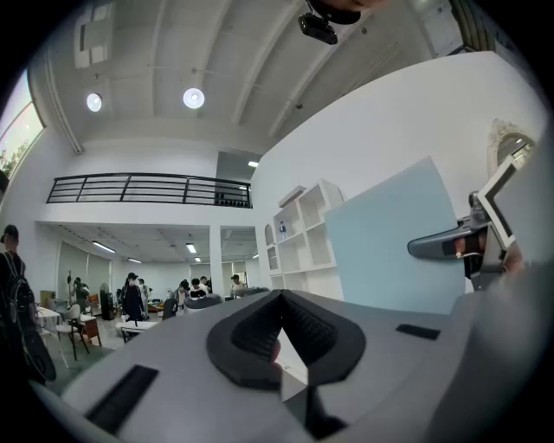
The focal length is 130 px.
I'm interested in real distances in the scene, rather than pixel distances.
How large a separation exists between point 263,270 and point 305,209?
159.2 cm

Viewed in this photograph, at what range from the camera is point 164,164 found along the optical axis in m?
2.581

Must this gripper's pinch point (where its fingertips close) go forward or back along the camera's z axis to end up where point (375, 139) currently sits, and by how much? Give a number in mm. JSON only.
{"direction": "forward", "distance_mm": 659}

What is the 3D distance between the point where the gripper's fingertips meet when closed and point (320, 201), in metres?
1.188

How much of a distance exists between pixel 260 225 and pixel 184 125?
154.38 inches

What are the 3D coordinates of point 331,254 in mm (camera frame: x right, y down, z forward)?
(460, 288, 1082)

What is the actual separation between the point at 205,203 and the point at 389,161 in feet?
10.251

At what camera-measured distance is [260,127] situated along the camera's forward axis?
3864 millimetres

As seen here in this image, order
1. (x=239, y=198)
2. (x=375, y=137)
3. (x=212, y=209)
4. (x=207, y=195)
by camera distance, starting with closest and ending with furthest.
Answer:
(x=375, y=137), (x=212, y=209), (x=207, y=195), (x=239, y=198)

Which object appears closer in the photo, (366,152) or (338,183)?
(366,152)

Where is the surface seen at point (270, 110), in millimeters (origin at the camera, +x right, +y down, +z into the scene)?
(-253, -3511, 3353)

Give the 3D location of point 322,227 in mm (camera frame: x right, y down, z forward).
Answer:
(351, 41, 1015)

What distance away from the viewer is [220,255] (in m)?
2.303

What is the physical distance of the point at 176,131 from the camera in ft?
9.084

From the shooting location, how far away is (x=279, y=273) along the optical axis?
1290 mm

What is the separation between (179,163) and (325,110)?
11.796 feet

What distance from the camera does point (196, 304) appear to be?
4.185 feet

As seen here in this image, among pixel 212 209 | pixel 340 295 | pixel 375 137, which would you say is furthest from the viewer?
pixel 212 209

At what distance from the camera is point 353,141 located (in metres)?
0.925

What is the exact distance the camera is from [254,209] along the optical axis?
9.369 feet

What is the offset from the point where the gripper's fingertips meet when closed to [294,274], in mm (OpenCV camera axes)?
(162, 504, 1205)

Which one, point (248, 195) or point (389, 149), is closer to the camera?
point (389, 149)

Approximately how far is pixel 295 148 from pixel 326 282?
1.666 metres

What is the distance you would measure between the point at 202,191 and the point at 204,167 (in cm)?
95.6

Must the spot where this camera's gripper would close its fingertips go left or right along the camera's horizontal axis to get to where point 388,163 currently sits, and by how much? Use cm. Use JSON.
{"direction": "right", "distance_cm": 76.3}

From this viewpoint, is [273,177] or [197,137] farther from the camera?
[197,137]

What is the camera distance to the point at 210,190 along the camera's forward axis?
2.905 metres
